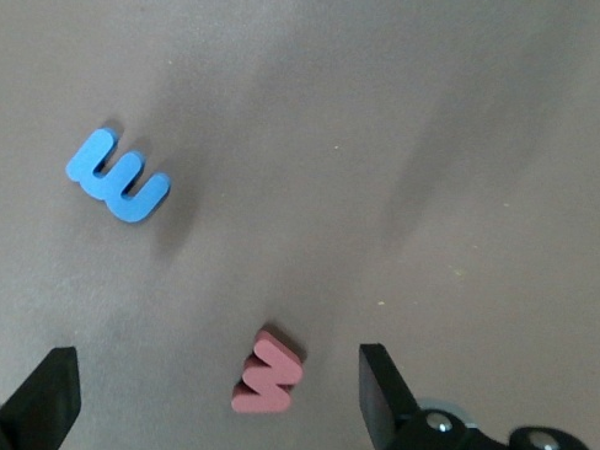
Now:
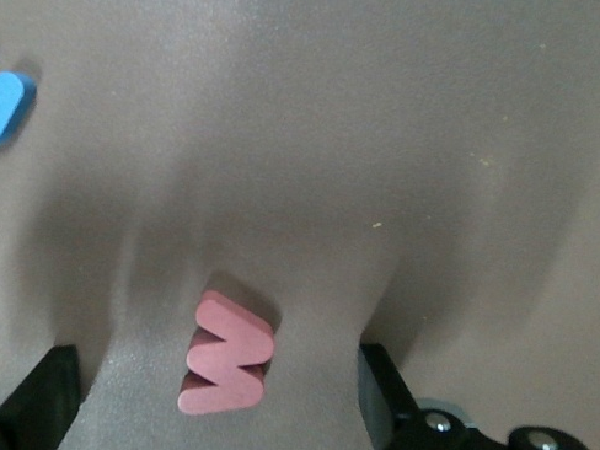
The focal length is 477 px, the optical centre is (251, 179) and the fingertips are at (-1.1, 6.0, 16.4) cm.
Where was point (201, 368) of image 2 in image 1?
[250, 382]
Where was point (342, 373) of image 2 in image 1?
[343, 395]
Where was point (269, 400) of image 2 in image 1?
[295, 408]
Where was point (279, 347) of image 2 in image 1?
[305, 374]
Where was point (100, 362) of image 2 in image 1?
[183, 370]
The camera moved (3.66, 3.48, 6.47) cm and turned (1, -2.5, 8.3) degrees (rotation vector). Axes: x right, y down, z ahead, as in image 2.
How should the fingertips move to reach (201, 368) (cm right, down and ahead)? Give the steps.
Match in image 1: (250, 382)
Lens distortion: small
With the camera's turn undone = (250, 382) rotated by (-1, 2.5, -8.3) degrees = (301, 389)
Shift in x = 301 - 201 = 100 px
Pixels from centre = 301 - 251 = 50 px
Depth = (focal length · move right - pixels from centre · move ahead) / shift = (477 · 3.66 - 50 · 6.47) / 100 = (1745.82 - 323.5) / 100 = 1422.32 / 100 = 14.2 cm
Right of the camera = (x - centre x) · depth / focal length = (201 - 251) · 14.2 / 477 = -1.5 cm
Down from the camera = (y - centre y) · depth / focal length = (368 - 179) · 14.2 / 477 = 5.6 cm
From the fingertips = (right, down, depth) - fingertips = (-1.5, 5.6, 14.2) - (-1.1, 6.0, 16.4) = (-0.4, -0.4, -2.2) cm
Would closing now pinch that exact spot? yes
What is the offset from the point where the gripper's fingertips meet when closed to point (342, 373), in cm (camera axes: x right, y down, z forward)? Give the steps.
Match in image 1: (343, 395)
Lens distortion: small
With the camera's turn undone = (343, 395) rotated by (-1, 2.5, -8.3) degrees = (397, 390)
Shift in x = 397 - 342 = 55 px
Pixels from centre = 397 - 251 = 146 px
Depth = (focal length · move right - pixels from centre · move ahead) / shift = (477 · 3.66 - 146 · 6.47) / 55 = (1745.82 - 944.62) / 55 = 801.2 / 55 = 14.6 cm
Right of the camera = (x - centre x) · depth / focal length = (342 - 251) · 14.6 / 477 = 2.8 cm
Down from the camera = (y - centre y) · depth / focal length = (373 - 179) · 14.6 / 477 = 5.9 cm
From the fingertips = (right, down, depth) - fingertips = (2.8, 5.9, 14.6) - (-1.1, 6.0, 16.4) = (3.9, -0.1, -1.8) cm
Would closing now pinch that exact spot? maybe
